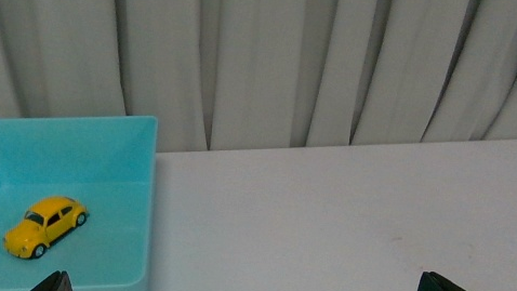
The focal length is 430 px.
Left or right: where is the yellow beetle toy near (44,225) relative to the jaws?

left

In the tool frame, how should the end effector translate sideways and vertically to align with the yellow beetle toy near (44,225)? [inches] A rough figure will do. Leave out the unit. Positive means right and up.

-7, -8

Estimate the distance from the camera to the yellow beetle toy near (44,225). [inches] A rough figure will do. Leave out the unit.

18

